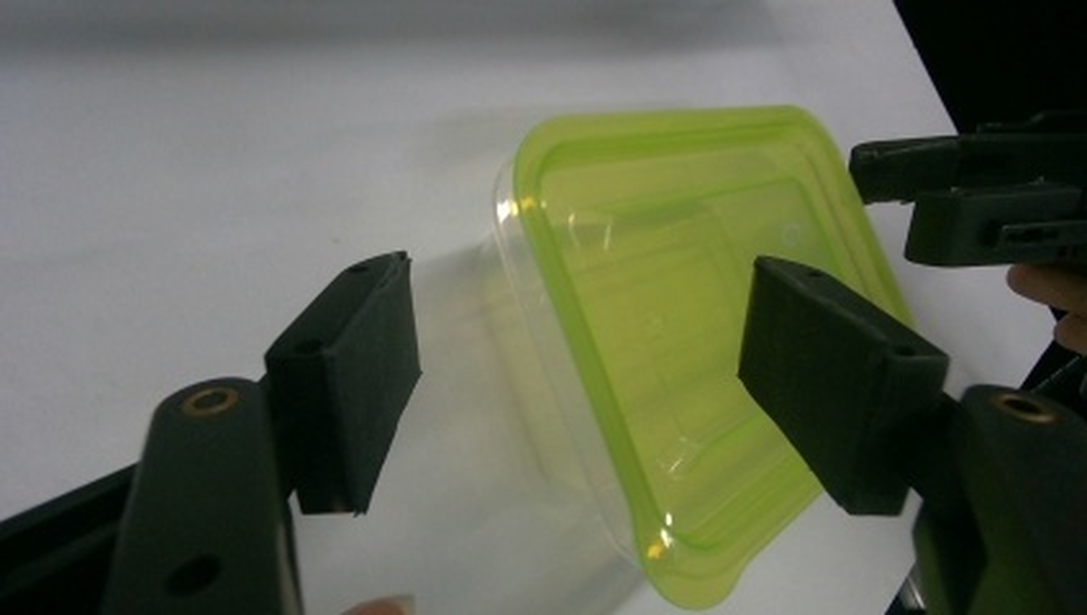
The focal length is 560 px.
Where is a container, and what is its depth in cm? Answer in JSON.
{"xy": [639, 344], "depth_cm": 19.2}
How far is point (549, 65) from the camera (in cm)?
20.9
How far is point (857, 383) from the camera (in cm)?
8.0
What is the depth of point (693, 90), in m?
0.26
